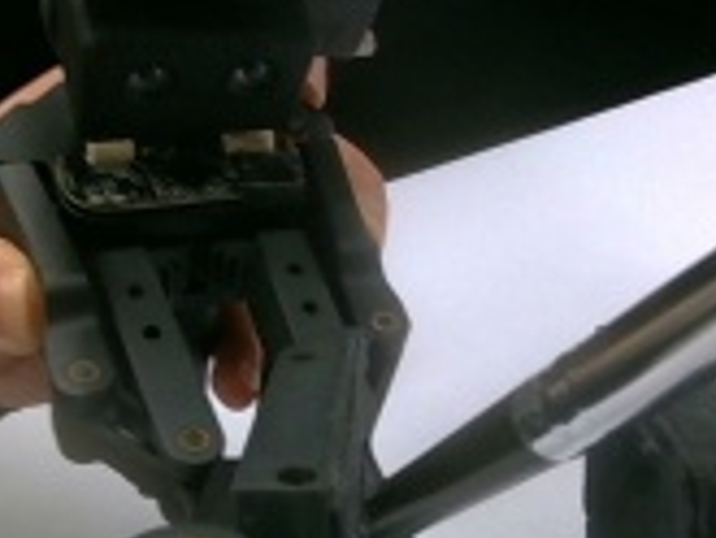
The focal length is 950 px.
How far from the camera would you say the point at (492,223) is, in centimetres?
Close to 47.0 cm.

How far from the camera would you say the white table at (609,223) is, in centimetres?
Close to 43.9 cm.

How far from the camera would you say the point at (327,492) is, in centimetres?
Close to 7.2 cm.

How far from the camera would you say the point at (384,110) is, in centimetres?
Close to 93.6 cm.

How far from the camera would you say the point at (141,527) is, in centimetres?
Close to 33.1 cm.

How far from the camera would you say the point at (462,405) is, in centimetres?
Close to 34.6 cm.

